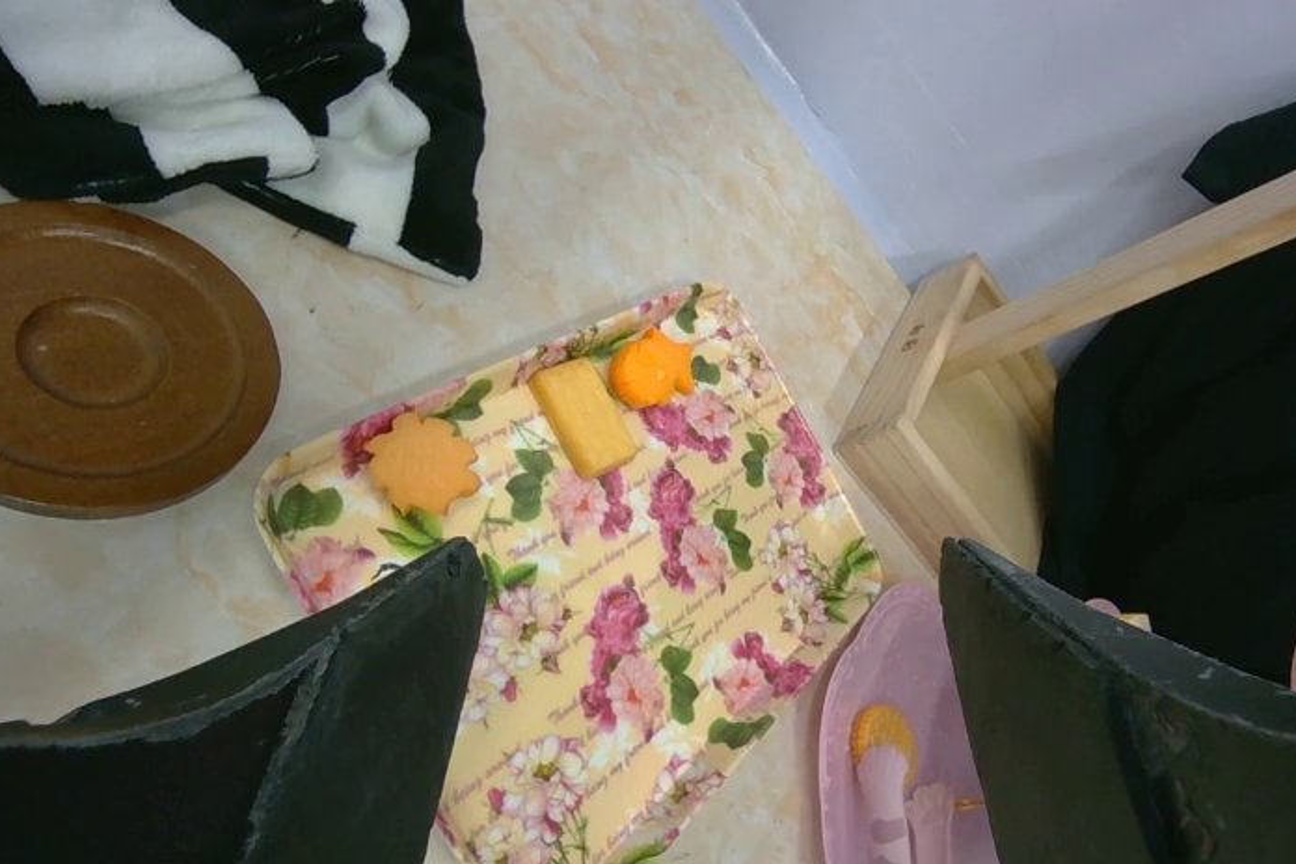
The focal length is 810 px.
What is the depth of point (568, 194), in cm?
44.3
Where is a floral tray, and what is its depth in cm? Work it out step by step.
Location: (650, 613)
Opposite edges: (471, 374), (717, 784)
Size in pixels = sqrt((717 - 471)^2 + (784 - 374)^2) = 478 px
Real size: about 21.6 cm
Distance = focal length * real size / size in pixels = 810 * 21.6 / 478 = 36.6 cm
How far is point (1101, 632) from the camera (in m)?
0.10
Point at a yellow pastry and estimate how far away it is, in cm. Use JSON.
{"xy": [879, 732], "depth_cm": 45.7}
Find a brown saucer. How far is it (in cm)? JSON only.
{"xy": [77, 354], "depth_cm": 26.3}
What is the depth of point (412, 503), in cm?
31.5
